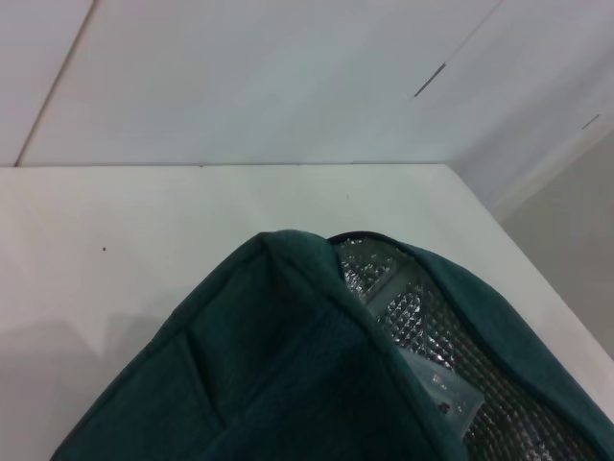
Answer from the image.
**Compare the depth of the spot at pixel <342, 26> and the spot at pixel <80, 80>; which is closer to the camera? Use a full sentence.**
Of the spot at pixel <80, 80> and the spot at pixel <342, 26>, the one nearer the lens is the spot at pixel <80, 80>.

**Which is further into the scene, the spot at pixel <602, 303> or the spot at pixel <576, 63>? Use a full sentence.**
For the spot at pixel <602, 303> versus the spot at pixel <576, 63>, the deeper object is the spot at pixel <602, 303>.

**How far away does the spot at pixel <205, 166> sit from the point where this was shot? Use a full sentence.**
Seen from the camera, the spot at pixel <205, 166> lies at a depth of 48.9 cm.

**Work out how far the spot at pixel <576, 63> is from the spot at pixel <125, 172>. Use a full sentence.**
The segment joining the spot at pixel <576, 63> and the spot at pixel <125, 172> has a length of 68.2 cm.

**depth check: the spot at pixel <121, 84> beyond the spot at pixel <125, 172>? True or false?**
False.

